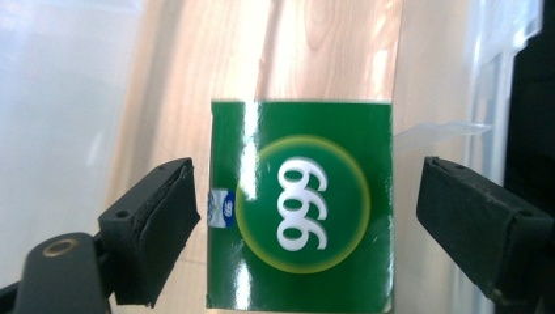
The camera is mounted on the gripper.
Point to the carton.

column 301, row 207

What distance separates point column 477, row 139 from the camera? Roughly is fine. Say it as you would aloud.

Nineteen centimetres

